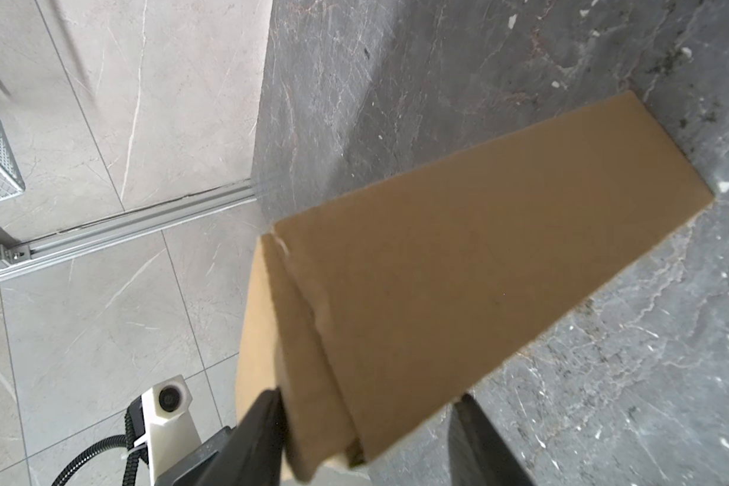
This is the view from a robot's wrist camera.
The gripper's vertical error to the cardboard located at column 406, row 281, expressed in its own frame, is 26 millimetres up.
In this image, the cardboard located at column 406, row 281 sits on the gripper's right.
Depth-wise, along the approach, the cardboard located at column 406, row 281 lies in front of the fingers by 12 millimetres.
